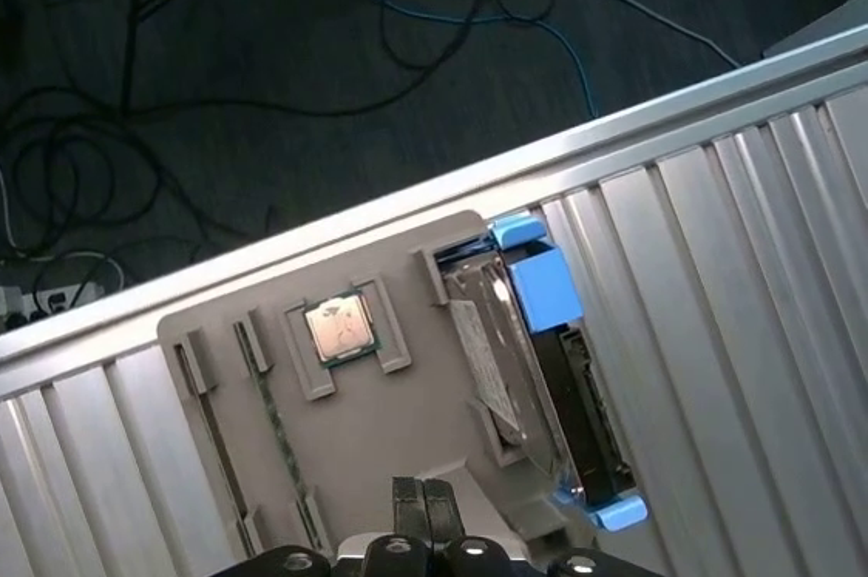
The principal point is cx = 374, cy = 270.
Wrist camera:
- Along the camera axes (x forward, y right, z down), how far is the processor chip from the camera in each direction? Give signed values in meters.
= (0.352, -0.021, 0.029)
